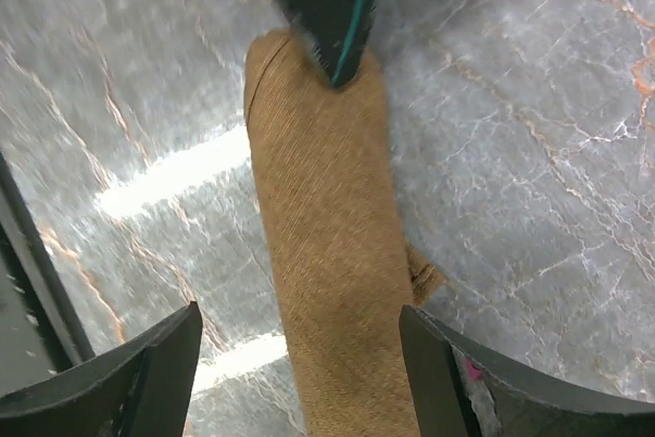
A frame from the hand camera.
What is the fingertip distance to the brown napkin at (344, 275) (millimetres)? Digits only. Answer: 34
